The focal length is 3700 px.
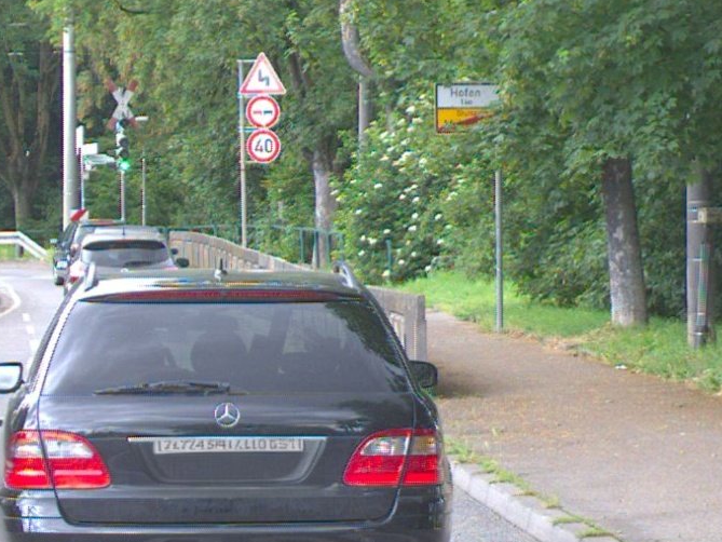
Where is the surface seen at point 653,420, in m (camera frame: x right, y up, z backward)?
(2.21, -1.13, -28.04)

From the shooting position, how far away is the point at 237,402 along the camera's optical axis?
1309 cm

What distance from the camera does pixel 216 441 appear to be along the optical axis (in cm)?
1302

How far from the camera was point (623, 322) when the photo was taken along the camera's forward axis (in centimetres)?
4274

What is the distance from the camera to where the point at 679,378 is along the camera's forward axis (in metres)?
33.8

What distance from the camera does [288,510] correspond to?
13032 millimetres

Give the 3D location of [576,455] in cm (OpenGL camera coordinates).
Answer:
(144, -122, -2462)

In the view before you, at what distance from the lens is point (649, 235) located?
138ft

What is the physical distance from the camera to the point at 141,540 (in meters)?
13.1

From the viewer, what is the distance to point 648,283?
138 feet

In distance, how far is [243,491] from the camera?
520 inches

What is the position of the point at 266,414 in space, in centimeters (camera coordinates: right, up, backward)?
(-34, -51, -1310)
